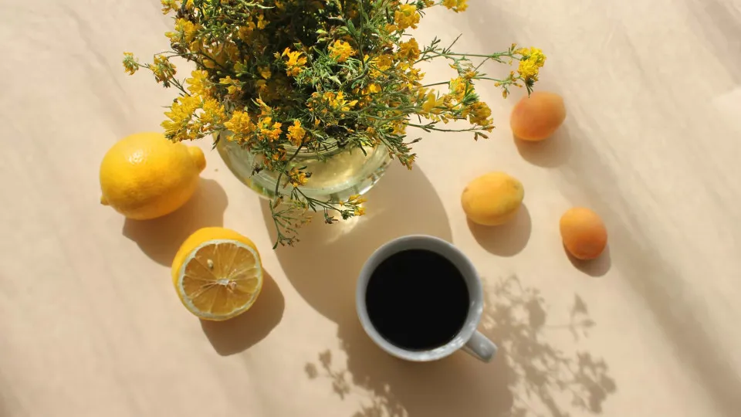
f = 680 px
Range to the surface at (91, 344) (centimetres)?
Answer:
About 54.1 cm
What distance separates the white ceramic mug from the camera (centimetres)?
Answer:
About 50.7 cm
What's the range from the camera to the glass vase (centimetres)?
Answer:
About 47.5 cm
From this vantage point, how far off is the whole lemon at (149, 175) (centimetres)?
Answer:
About 51.4 cm
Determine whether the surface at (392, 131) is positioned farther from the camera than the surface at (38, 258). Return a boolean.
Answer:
False
